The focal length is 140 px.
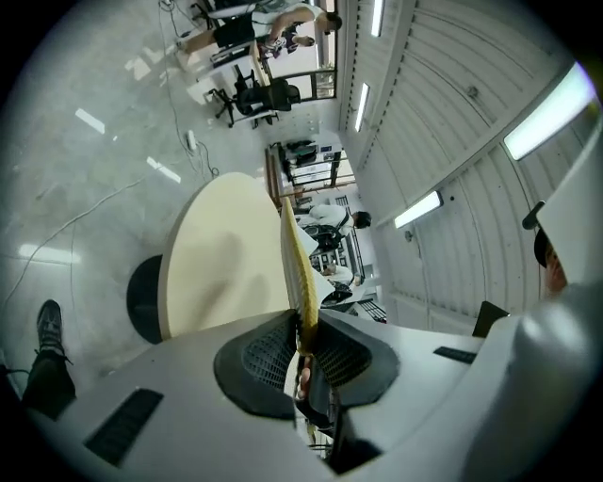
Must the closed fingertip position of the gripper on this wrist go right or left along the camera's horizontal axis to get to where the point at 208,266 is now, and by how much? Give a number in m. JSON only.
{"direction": "left", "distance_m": 0.198}

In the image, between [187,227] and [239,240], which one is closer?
[187,227]

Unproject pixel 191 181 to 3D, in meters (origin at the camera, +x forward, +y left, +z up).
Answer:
(1.096, 1.050, 0.582)

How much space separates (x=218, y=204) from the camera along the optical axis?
1.058 feet

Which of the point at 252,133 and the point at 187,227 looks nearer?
the point at 187,227

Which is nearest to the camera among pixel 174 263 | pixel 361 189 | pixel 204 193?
pixel 174 263

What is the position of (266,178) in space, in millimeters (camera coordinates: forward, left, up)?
(3895, 1055, 1872)

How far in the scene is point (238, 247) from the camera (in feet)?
1.29

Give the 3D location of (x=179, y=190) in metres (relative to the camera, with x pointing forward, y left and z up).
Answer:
(0.932, 1.021, 0.431)

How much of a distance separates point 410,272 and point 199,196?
380.2 centimetres

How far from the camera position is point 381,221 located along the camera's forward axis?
3.46 m

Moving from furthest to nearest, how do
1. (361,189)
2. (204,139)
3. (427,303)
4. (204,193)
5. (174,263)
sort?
(361,189)
(427,303)
(204,139)
(204,193)
(174,263)

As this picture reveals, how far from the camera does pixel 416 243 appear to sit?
7.193ft

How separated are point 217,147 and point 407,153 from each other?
324.1 centimetres

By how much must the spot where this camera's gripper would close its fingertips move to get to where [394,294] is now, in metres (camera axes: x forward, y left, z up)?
(3.274, -2.509, -1.373)

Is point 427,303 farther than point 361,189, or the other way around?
point 361,189

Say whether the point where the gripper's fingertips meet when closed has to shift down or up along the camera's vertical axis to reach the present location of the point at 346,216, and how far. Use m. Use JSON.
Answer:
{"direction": "up", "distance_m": 0.363}

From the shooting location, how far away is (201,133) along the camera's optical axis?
4.127 feet

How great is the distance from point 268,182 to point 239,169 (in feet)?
5.71

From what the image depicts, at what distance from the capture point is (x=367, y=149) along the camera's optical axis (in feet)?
11.16

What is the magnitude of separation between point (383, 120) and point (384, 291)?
14.423 ft

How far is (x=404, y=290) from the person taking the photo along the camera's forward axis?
309.8cm

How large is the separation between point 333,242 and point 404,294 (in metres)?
3.07

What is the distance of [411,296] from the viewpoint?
280.0 centimetres

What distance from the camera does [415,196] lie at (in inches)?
78.89

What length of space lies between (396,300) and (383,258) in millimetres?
1295

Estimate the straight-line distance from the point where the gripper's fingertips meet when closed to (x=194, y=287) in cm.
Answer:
22.2
